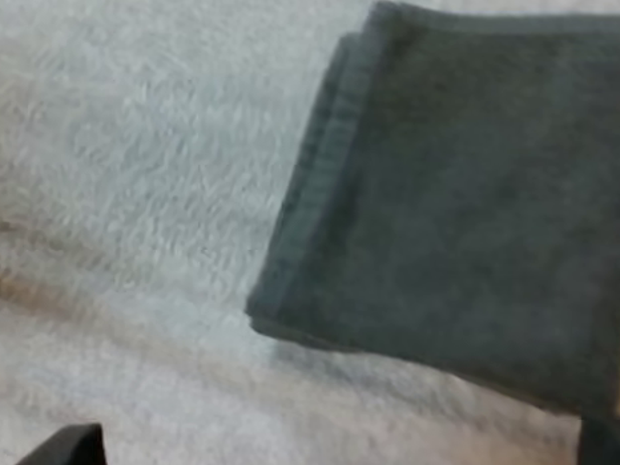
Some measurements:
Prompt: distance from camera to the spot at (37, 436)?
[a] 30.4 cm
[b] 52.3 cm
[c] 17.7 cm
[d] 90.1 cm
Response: [a]

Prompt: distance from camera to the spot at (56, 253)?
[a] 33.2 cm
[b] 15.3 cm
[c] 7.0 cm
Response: [a]

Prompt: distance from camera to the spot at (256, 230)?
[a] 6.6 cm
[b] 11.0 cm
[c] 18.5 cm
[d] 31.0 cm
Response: [d]

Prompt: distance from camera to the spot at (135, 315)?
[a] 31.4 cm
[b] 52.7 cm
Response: [a]

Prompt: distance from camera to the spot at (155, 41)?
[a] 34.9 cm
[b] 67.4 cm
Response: [a]

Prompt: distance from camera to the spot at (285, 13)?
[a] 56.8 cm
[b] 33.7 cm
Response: [b]

